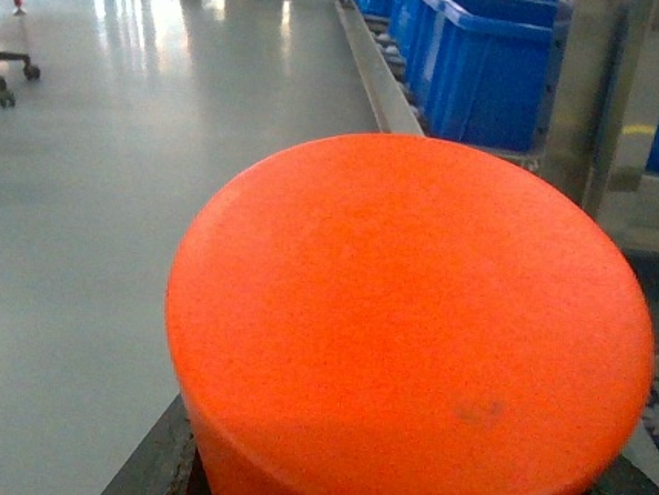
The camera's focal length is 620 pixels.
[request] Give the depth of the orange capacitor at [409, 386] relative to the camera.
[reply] About 5.9 centimetres from the camera.
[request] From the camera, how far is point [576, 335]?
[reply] Somewhere near 6.3 centimetres.
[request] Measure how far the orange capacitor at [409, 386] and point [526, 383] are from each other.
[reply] ~1.2 centimetres
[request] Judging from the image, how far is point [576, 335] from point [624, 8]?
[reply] I get 70.9 centimetres.
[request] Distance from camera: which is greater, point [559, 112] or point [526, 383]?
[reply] Point [559, 112] is farther.
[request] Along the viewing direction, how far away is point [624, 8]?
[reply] 65.8 centimetres or so.
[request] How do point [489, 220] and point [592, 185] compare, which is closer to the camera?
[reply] Point [489, 220] is nearer the lens.
